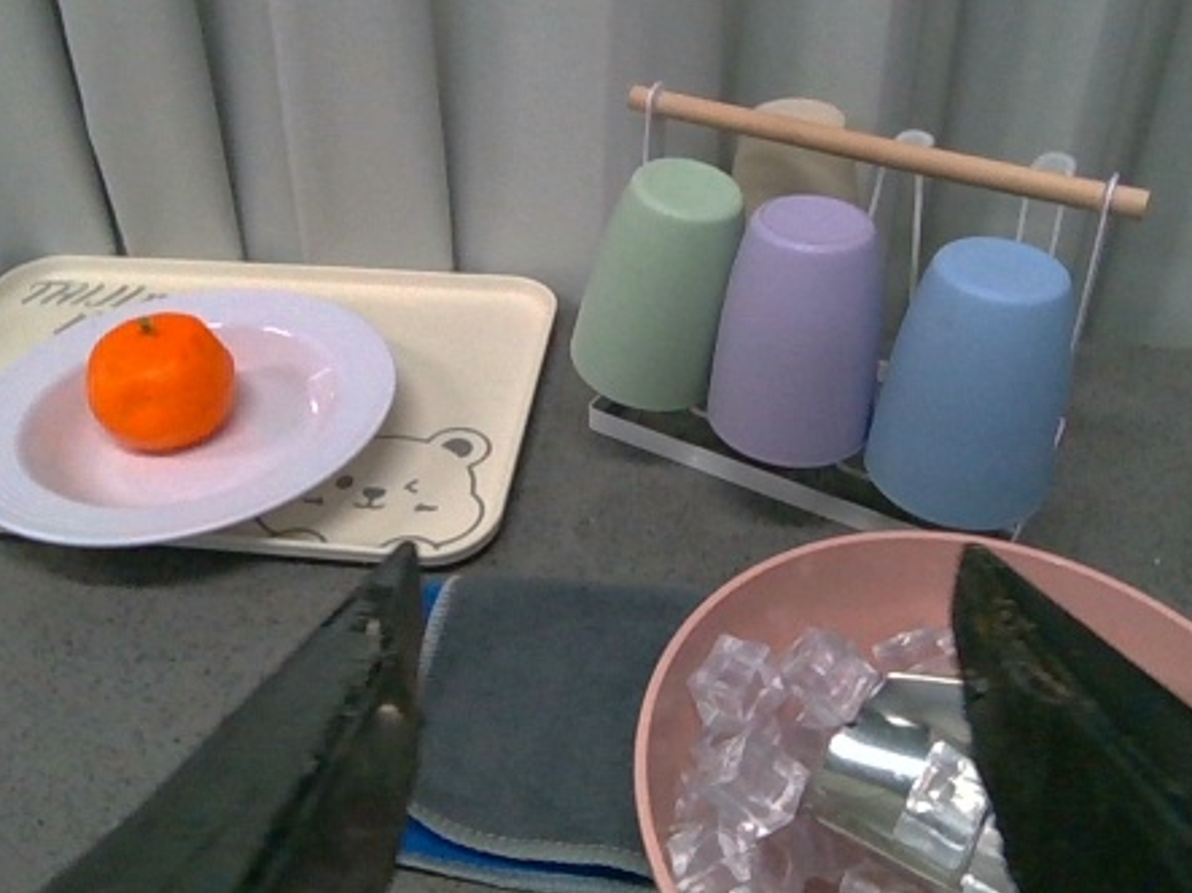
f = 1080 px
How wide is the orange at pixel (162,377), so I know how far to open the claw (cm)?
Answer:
Roughly 7.2 cm.
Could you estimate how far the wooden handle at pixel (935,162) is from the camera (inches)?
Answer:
Roughly 19.4 in.
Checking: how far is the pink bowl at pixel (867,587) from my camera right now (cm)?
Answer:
Roughly 38.0 cm.
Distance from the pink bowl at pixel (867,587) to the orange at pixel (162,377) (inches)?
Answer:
Roughly 14.3 in.
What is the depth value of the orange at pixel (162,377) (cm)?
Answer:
Roughly 54.8 cm.
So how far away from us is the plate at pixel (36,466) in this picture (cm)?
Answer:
Roughly 52.9 cm.
